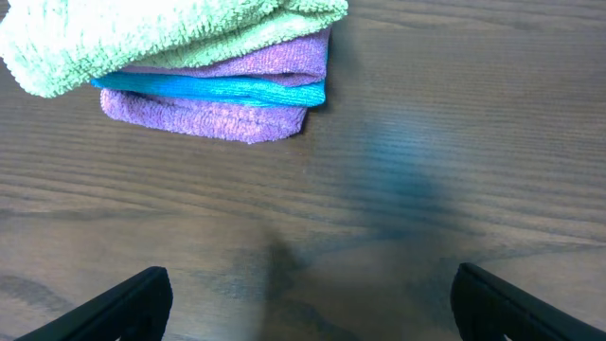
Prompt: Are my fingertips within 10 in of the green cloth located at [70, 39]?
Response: Yes

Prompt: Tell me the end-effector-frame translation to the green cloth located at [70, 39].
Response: Left by 4.1 in, up by 2.6 in, forward by 3.0 in

